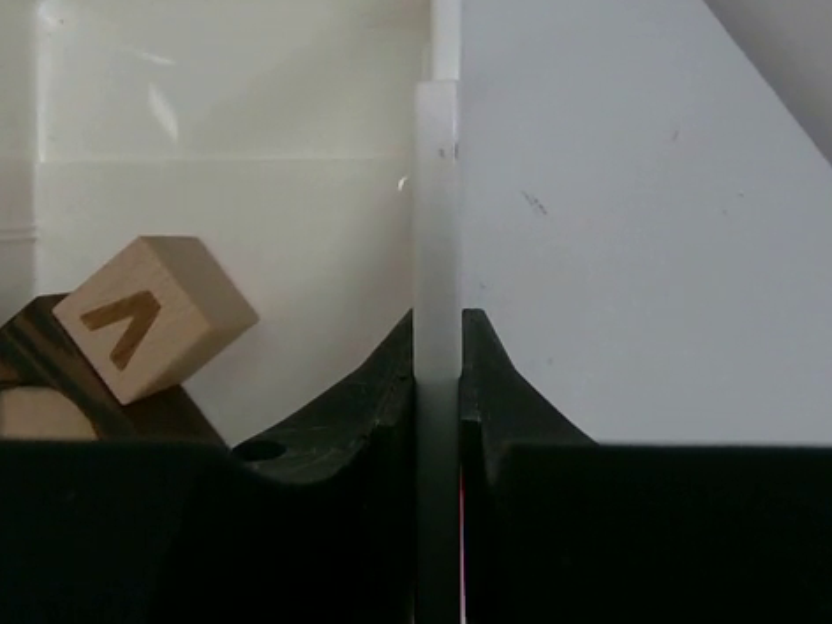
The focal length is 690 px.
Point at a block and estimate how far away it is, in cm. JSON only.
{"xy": [163, 309], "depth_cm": 18.0}
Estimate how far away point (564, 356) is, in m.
0.33
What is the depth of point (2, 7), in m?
0.19
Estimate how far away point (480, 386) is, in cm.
9.9
